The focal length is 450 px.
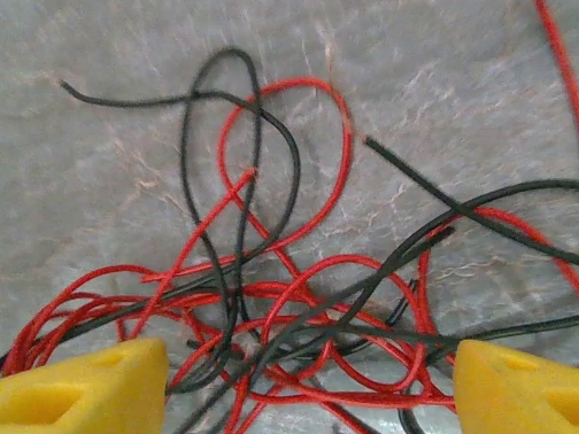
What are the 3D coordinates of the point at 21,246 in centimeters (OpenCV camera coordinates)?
(-15.8, 1.7, 27.2)

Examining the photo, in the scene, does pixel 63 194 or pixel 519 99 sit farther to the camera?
pixel 63 194

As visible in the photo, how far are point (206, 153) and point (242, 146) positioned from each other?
0.81 inches

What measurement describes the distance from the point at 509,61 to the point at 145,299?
18.8 centimetres

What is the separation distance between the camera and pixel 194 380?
20.3cm

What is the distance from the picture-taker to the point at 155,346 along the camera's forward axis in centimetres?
8.8

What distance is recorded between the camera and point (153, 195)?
0.232m

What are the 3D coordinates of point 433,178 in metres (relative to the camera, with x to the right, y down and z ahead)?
(0.057, -0.015, 0.174)

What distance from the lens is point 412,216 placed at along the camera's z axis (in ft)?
0.582

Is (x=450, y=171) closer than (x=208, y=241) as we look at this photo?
Yes

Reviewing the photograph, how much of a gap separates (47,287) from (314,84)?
0.190 meters

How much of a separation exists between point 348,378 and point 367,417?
1.7cm

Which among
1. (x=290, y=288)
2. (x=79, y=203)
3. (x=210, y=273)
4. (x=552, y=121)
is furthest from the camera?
(x=79, y=203)

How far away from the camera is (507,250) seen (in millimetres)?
163

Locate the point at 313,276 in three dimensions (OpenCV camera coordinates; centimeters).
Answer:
(1.0, 2.5, 19.5)

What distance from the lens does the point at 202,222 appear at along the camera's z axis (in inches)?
8.30

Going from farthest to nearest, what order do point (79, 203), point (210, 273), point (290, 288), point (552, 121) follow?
point (79, 203)
point (210, 273)
point (290, 288)
point (552, 121)

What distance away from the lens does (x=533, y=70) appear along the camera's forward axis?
6.25 inches

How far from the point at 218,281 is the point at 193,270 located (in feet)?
0.072

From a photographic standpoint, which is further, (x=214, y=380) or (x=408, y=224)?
(x=214, y=380)

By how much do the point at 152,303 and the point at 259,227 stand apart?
58mm

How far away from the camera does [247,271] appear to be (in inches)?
8.21

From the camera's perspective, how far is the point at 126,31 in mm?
241
